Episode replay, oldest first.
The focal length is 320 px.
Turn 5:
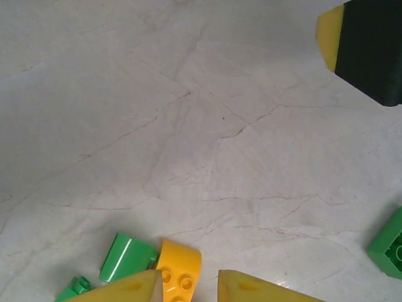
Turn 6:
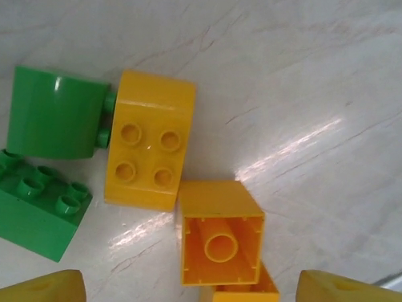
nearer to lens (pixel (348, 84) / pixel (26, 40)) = pixel (26, 40)
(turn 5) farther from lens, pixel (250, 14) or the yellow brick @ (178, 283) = pixel (250, 14)
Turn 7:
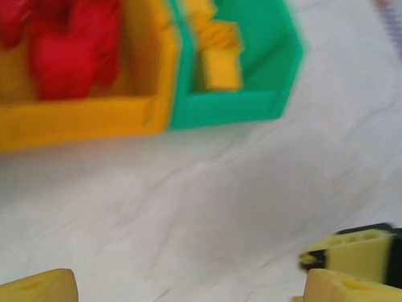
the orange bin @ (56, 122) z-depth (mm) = 197
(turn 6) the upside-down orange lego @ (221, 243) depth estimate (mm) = 130
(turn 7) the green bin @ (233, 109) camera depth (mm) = 268
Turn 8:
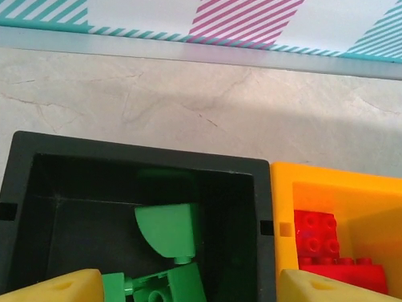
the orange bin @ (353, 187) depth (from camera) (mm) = 173
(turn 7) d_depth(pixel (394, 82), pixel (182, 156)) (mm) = 198
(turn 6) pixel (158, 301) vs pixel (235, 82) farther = pixel (158, 301)
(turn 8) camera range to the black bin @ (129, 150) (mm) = 143
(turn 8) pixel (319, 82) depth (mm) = 307
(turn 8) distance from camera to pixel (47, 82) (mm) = 224
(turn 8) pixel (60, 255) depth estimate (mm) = 183
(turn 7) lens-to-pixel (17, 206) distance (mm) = 206
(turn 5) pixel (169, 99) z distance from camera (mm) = 261
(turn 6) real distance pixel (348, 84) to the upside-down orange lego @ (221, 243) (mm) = 98
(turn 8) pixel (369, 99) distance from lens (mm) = 320
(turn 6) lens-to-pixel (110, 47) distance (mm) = 138
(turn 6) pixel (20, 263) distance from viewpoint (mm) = 155
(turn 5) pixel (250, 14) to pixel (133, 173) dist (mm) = 181
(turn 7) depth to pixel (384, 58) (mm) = 482
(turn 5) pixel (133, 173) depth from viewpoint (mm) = 242
